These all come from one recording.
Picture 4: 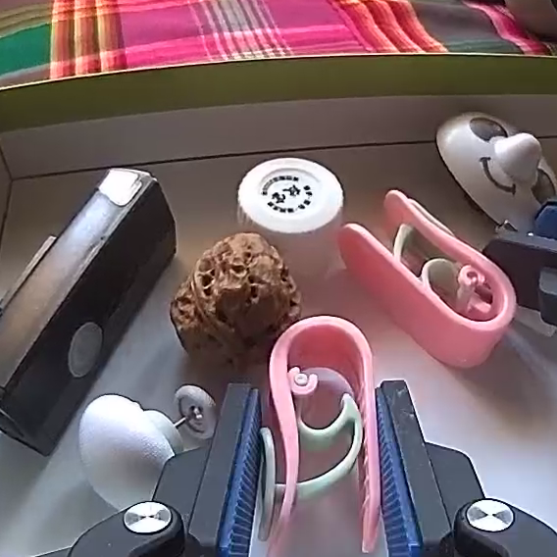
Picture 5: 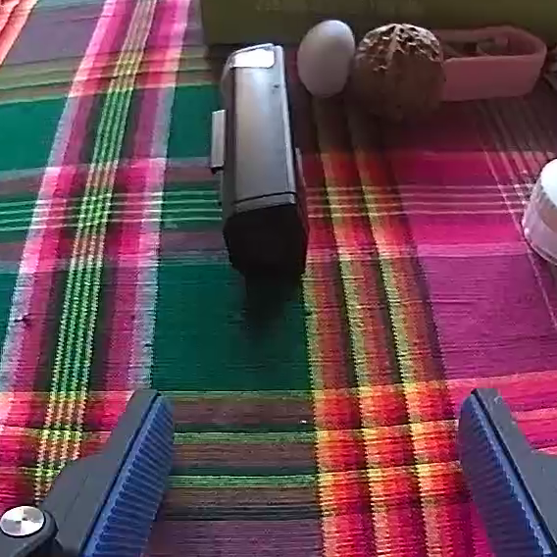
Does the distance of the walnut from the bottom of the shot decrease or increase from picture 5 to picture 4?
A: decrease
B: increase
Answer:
A: decrease
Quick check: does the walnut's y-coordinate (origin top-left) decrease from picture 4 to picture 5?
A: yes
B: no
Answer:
A: yes
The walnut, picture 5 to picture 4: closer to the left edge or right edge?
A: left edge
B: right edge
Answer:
A: left edge
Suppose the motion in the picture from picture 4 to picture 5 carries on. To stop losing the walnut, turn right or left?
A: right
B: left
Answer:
A: right
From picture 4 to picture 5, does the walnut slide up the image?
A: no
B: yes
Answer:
B: yes
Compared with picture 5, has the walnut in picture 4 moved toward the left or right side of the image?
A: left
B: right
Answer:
A: left
